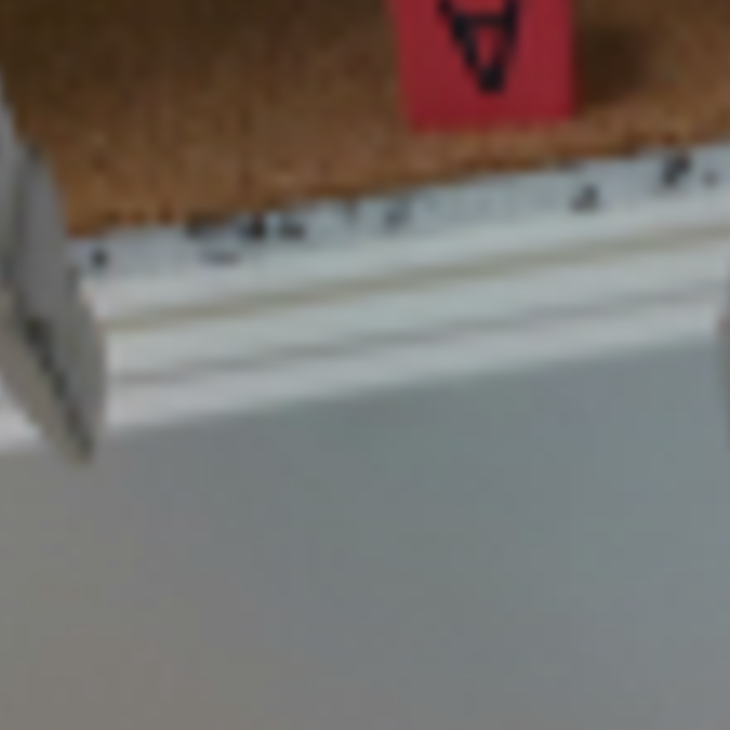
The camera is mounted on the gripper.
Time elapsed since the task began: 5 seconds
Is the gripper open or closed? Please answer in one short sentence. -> The gripper appears to be open, with its visible parts set apart at opposite edges of the view.
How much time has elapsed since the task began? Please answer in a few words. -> 5 seconds
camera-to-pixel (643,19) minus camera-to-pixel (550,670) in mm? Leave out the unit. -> 62
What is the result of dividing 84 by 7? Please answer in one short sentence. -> Dividing 84 by 7 gives 12.
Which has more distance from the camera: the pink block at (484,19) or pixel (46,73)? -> pixel (46,73)
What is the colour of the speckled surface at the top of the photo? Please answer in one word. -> Brown
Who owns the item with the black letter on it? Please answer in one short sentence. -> The photo does not show who owns that item, so I cannot tell.
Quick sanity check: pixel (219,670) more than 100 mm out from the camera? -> yes
